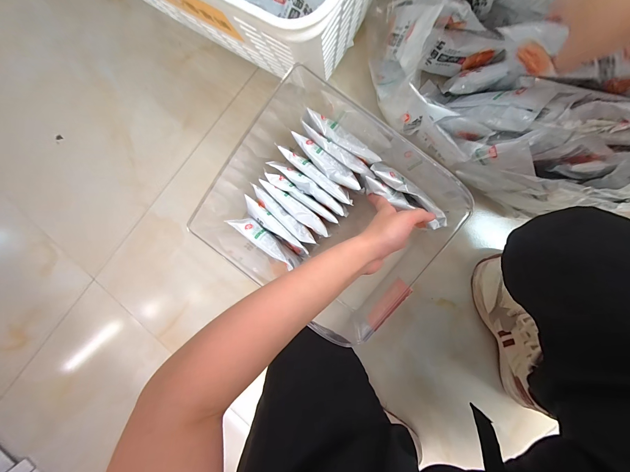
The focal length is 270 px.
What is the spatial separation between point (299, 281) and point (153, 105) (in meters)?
0.461

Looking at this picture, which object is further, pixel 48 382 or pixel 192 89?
pixel 48 382

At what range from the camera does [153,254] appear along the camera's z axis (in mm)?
504

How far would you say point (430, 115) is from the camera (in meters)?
0.328

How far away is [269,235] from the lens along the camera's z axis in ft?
1.378

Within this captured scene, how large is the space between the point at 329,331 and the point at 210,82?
46.9 cm

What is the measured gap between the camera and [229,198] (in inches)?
17.62

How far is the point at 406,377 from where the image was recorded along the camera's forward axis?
1.582 feet

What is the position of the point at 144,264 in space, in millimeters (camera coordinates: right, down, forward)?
(-320, 54, 507)

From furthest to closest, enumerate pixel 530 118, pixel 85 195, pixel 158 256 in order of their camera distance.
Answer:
pixel 85 195 > pixel 158 256 > pixel 530 118

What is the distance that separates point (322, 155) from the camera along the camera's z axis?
395 mm

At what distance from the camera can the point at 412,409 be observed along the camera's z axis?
1.591ft

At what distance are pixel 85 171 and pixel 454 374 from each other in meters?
0.829

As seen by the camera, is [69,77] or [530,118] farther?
[69,77]

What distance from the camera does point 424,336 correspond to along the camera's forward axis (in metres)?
0.477

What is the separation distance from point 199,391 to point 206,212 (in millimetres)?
275

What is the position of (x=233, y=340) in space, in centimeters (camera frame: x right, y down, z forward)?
(-6.3, 8.1, 20.9)

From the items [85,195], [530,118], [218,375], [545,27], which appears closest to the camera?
[218,375]

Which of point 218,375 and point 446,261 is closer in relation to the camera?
point 218,375

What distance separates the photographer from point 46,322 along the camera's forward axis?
0.561 meters

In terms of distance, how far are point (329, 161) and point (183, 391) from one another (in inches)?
12.64

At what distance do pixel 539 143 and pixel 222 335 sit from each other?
0.370 meters

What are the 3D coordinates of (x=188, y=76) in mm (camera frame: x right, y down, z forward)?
(-224, -283, 484)
